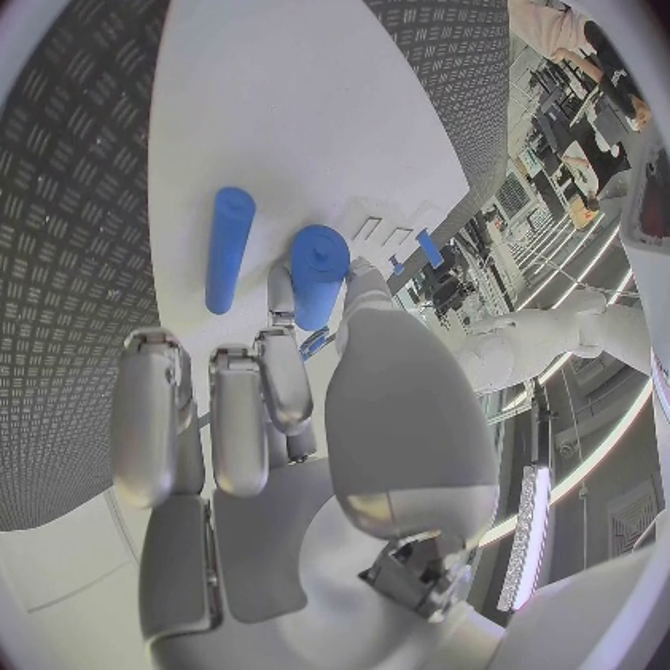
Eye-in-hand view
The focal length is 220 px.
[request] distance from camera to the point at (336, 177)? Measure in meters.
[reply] 0.096
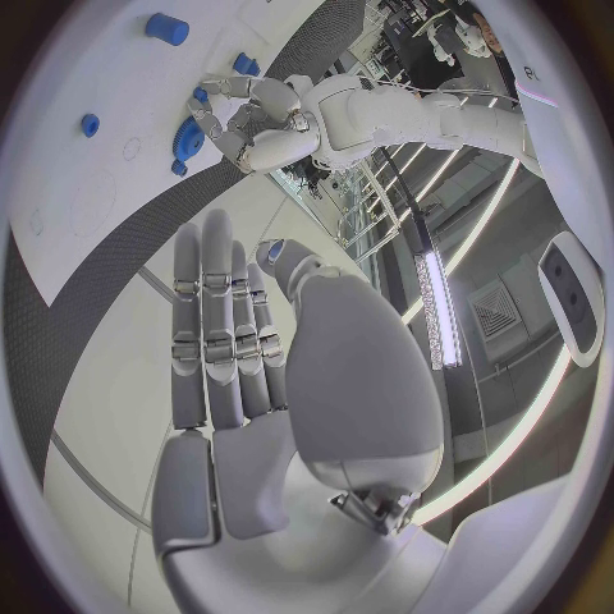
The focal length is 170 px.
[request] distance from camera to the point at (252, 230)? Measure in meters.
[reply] 1.047
